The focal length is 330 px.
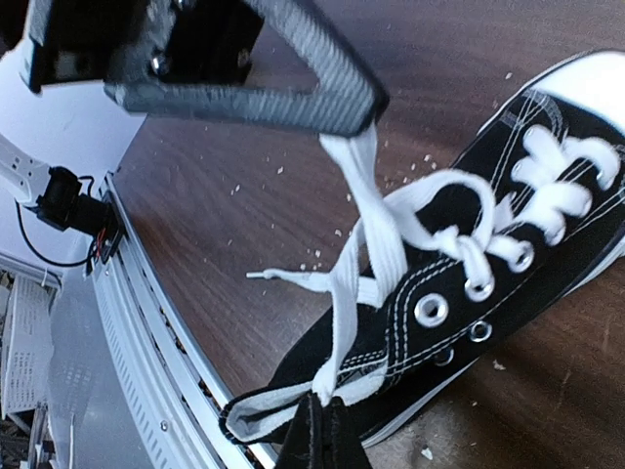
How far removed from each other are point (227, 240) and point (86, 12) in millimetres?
215

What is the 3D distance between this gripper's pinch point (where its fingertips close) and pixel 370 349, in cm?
3.2

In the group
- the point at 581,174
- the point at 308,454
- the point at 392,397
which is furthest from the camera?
the point at 392,397

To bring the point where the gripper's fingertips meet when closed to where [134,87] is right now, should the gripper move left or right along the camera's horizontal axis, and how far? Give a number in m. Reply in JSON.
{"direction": "left", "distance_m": 0.057}

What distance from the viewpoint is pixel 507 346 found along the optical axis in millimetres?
125

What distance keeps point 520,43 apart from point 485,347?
0.635ft

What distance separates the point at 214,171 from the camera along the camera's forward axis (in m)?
0.328

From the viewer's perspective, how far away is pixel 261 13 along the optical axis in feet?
0.233

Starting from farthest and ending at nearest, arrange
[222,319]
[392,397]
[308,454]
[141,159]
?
[141,159] → [222,319] → [392,397] → [308,454]

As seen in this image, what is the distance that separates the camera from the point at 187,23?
77mm

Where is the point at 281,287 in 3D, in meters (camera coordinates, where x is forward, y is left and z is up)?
(0.217, 0.023, -0.037)

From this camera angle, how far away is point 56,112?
51.0 centimetres

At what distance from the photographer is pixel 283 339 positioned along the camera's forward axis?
201 millimetres

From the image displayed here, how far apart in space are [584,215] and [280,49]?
35.8 centimetres

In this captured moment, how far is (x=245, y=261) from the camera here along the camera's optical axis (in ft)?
0.813

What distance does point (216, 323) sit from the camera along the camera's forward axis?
24.4 centimetres

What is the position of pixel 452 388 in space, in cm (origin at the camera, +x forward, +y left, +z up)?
(13.3, -6.3, -7.2)

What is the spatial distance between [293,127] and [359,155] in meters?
0.019

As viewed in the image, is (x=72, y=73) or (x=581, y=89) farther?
(x=581, y=89)

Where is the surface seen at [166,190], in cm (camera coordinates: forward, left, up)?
(38.9, 19.1, 5.4)

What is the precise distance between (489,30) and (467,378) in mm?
225

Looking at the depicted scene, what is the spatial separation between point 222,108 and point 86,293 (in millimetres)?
559

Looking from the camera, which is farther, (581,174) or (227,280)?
(227,280)

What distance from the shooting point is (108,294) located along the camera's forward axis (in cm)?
40.1

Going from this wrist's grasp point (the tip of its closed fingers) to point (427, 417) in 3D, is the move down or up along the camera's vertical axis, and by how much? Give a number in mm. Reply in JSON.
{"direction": "down", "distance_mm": 33}

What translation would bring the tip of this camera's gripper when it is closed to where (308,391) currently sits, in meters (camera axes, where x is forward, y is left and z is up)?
(0.030, 0.005, -0.009)

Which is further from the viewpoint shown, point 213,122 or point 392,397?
point 213,122
